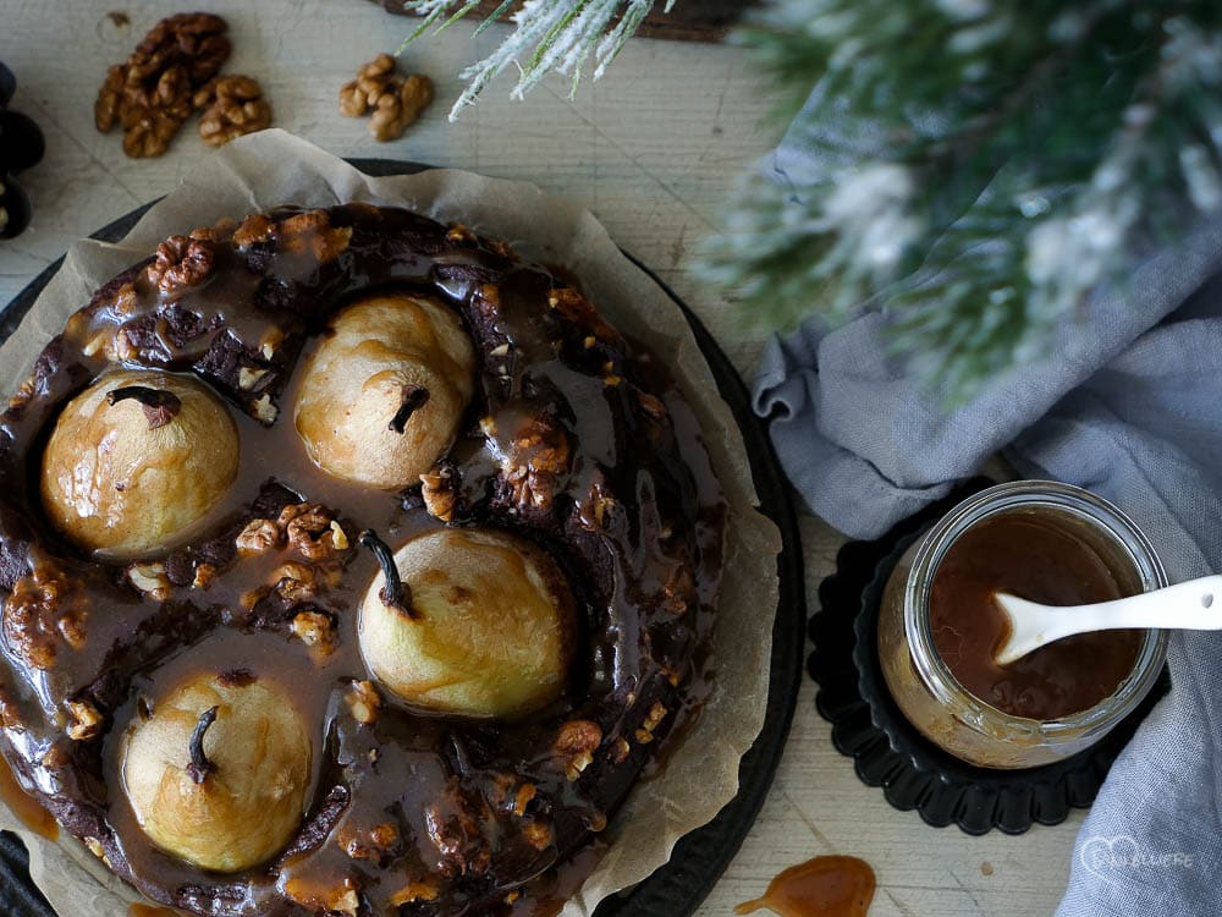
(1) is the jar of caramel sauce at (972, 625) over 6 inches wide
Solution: No.
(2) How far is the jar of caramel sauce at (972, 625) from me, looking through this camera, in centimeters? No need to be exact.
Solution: 54 centimeters.
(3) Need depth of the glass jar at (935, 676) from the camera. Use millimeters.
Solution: 519 millimeters.
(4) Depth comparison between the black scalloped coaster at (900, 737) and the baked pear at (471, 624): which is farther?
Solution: The black scalloped coaster.
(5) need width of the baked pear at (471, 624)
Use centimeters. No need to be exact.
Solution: 6 centimeters.
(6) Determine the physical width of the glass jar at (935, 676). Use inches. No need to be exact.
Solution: 3 inches.
